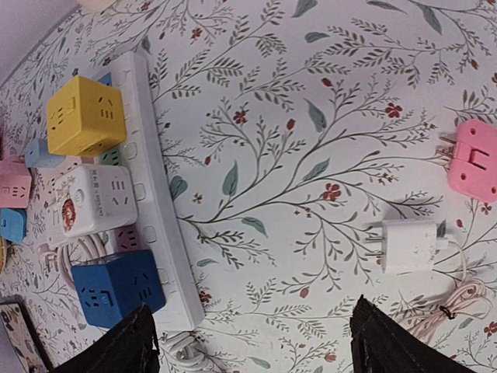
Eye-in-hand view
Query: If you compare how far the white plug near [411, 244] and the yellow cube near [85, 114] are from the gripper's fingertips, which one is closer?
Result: white plug
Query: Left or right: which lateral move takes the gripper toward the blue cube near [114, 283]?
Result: left
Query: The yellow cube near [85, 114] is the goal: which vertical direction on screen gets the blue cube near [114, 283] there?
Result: up
